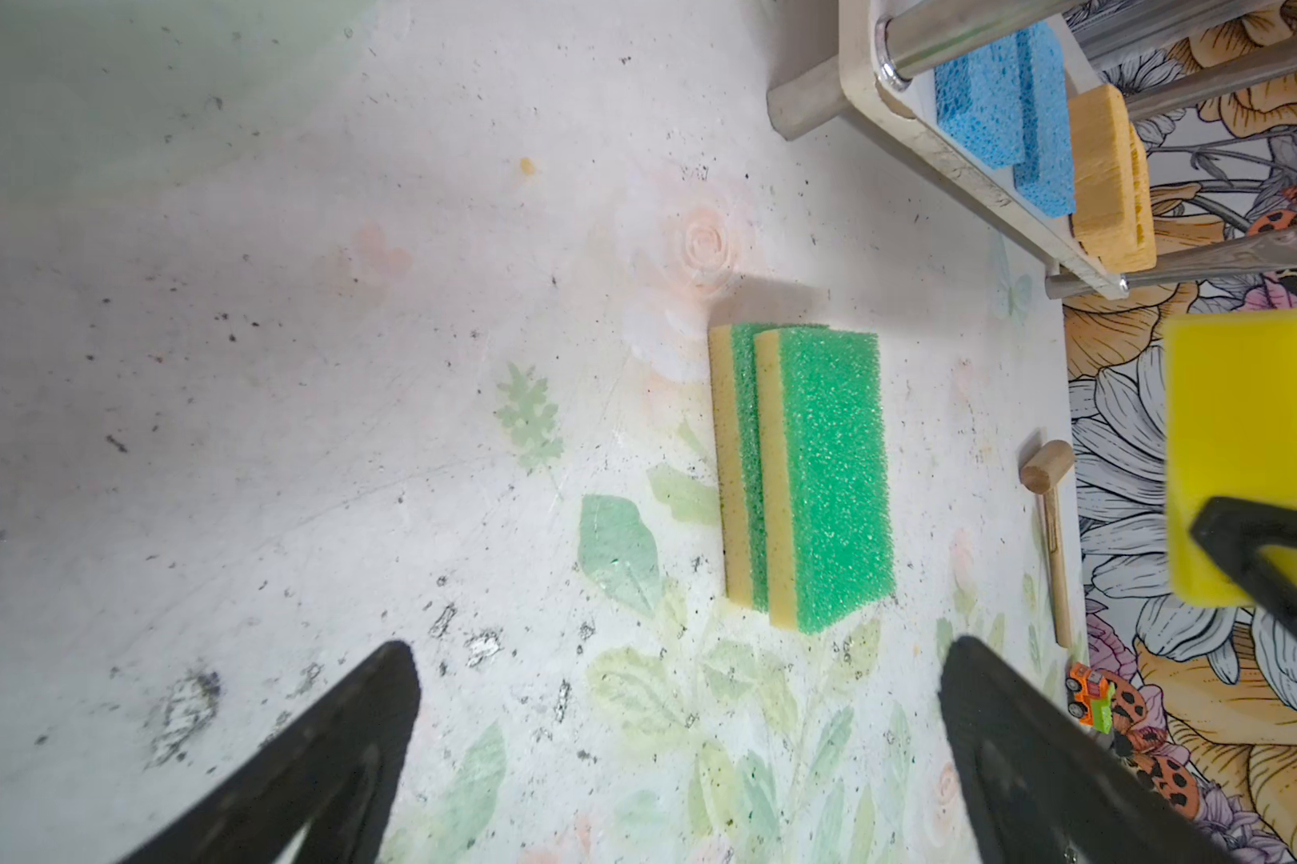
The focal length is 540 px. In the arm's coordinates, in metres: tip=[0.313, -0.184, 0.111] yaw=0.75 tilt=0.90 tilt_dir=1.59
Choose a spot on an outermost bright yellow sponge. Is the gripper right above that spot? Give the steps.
Outermost bright yellow sponge: pixel (1238, 449)
Going straight down, the gripper lands at: (472, 580)
Offset right in the image ≈ 0.155 m
Offset up in the image ≈ 0.037 m
Image right, in the arm's axes = (cos(yaw), sin(yaw)) = (cos(0.75), sin(0.75)) = (0.732, 0.682)
Image up, in the arm's axes = (-sin(yaw), cos(yaw)) = (-0.682, 0.732)
Move = offset right × image right + offset up × image up = 0.155 × (0.732, 0.682) + 0.037 × (-0.682, 0.732) = (0.088, 0.133) m
Goal = tip + move = (0.313, -0.184) + (0.088, 0.133) = (0.401, -0.051) m
Length of the move = √(0.088² + 0.133²) = 0.159 m
Lined up (within 0.02 m)? 0.159 ≥ 0.02, so no
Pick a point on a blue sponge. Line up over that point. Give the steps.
Blue sponge: pixel (1046, 169)
Going straight down, the gripper lands at: (472, 580)
Offset right in the image ≈ 0.320 m
Offset up in the image ≈ 0.205 m
Image right, in the arm's axes = (cos(yaw), sin(yaw)) = (cos(0.75), sin(0.75)) = (0.732, 0.682)
Image up, in the arm's axes = (-sin(yaw), cos(yaw)) = (-0.682, 0.732)
Move = offset right × image right + offset up × image up = 0.320 × (0.732, 0.682) + 0.205 × (-0.682, 0.732) = (0.094, 0.368) m
Goal = tip + move = (0.313, -0.184) + (0.094, 0.368) = (0.407, 0.184) m
Length of the move = √(0.094² + 0.368²) = 0.380 m
Lined up already (within 0.02 m)? 0.380 ≥ 0.02, so no
